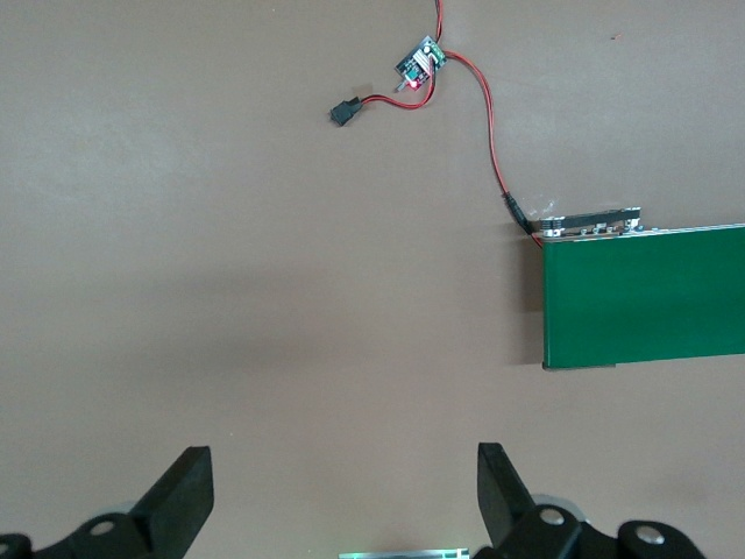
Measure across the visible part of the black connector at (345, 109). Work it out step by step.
Physical size ≈ 3.9 cm
Edges: (333, 120), (359, 99)
Size in pixels = √((359 − 333)² + (120 − 99)²) = 33 px
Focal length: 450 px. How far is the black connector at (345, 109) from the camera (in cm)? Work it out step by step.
Depth = focal length × physical size / size in pixels = 450 × 3.9 / 33 = 53.2 cm
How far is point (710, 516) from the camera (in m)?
0.643
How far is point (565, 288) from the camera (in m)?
0.507
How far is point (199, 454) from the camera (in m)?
0.142
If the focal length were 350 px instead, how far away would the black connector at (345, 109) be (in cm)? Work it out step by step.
Depth = focal length × physical size / size in pixels = 350 × 3.9 / 33 = 41.4 cm
